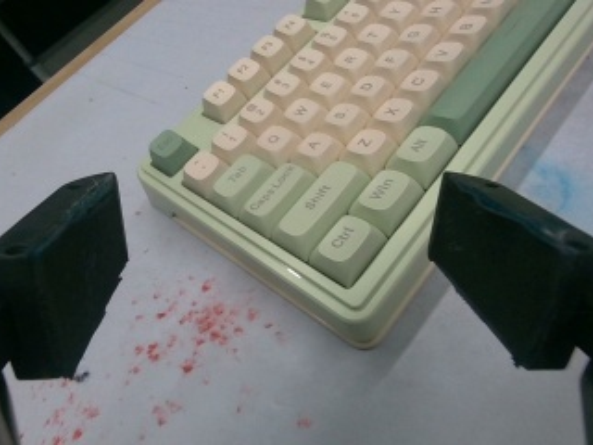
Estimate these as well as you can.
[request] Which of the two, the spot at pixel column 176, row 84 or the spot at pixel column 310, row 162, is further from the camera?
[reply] The spot at pixel column 176, row 84.
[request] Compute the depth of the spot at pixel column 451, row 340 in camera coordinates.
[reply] Roughly 13.8cm from the viewpoint.
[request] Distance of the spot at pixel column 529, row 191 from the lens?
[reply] The spot at pixel column 529, row 191 sits about 16.1cm away.
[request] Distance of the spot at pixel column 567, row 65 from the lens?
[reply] 17.6cm.
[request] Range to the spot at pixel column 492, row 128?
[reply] The depth is 15.7cm.
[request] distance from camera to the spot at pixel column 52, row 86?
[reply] It's 42.5cm away.
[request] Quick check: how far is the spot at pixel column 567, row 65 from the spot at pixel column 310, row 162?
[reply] It's about 11.4cm.
